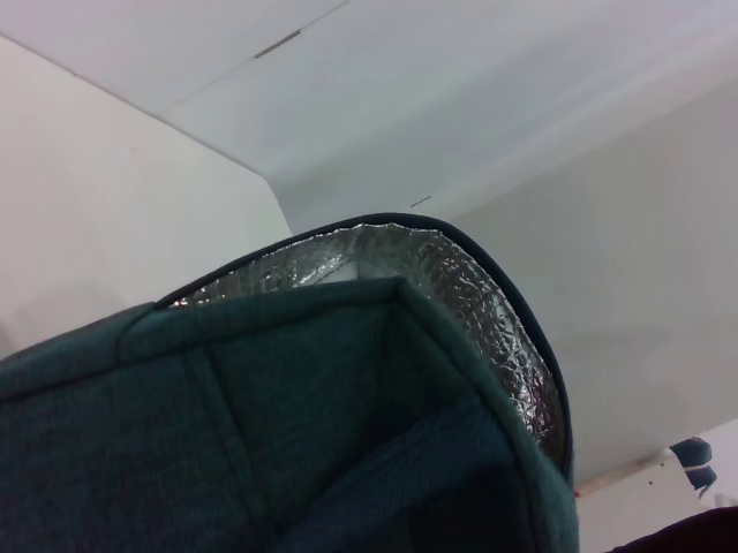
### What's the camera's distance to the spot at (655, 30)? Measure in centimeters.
The camera is 88.4 cm from the spot at (655, 30).

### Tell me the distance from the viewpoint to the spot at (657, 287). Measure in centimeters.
Its depth is about 140.2 cm.

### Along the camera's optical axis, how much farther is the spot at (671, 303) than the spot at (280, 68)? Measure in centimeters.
I'd say 80.8 cm.

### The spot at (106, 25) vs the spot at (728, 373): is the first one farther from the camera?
No.

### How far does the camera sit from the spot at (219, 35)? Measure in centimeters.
About 51.1 cm from the camera.

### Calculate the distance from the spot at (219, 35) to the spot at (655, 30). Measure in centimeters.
It comes to 61.3 cm.

